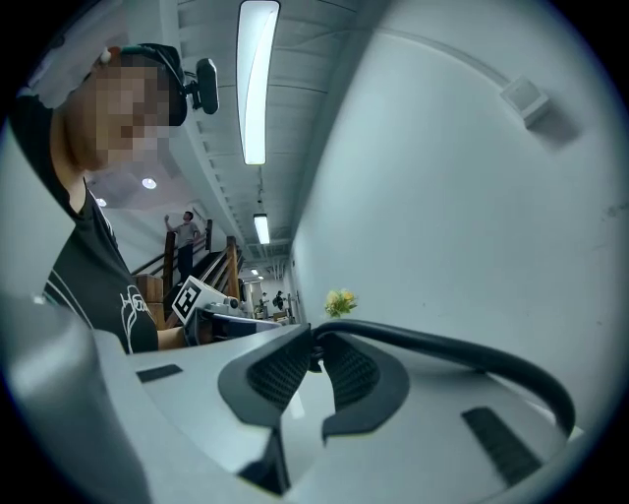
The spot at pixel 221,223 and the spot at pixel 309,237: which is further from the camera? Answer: The spot at pixel 221,223 is further.
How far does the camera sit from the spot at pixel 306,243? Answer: The depth is 2.11 m.
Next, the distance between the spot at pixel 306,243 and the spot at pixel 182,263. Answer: It comes to 2.99 m.
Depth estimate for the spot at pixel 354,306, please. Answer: Approximately 0.60 m.
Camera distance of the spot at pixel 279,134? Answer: Somewhere near 1.27 m.
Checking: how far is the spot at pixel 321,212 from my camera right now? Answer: That's 1.36 m.
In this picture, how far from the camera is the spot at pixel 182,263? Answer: The camera is 2.71 m from the spot at pixel 182,263.
